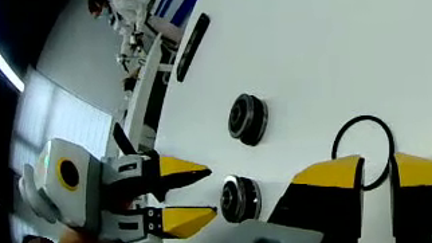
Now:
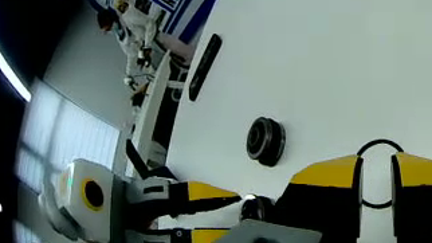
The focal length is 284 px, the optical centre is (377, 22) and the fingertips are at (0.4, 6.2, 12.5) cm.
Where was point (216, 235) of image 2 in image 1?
[190, 215]
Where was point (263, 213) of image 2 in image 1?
[244, 195]
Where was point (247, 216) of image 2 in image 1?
[228, 200]
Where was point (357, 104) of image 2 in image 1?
[342, 79]
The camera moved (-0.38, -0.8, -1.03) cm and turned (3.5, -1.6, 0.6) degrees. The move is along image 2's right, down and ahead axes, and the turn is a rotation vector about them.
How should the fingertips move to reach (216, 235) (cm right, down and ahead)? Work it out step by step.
In image 1: (190, 215)
Lens distortion: too large to triangulate
Estimated depth ≈ 14.4 cm
Right of the camera ≈ -12.2 cm
Down from the camera ≈ 16.2 cm
Offset = (right, down, depth) − fingertips = (-12.2, 16.2, 14.4) − (0.4, 6.2, 12.5) = (-12.6, 10.0, 1.9) cm
Between the fingers? no
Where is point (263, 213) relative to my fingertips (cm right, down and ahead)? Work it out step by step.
In image 1: (244, 195)
Lens distortion: too large to triangulate
Estimated depth ≈ 17.1 cm
Right of the camera ≈ -8.8 cm
Down from the camera ≈ 14.8 cm
Offset = (right, down, depth) − fingertips = (-8.8, 14.8, 17.1) − (0.4, 6.2, 12.5) = (-9.2, 8.6, 4.6) cm
Between the fingers? no
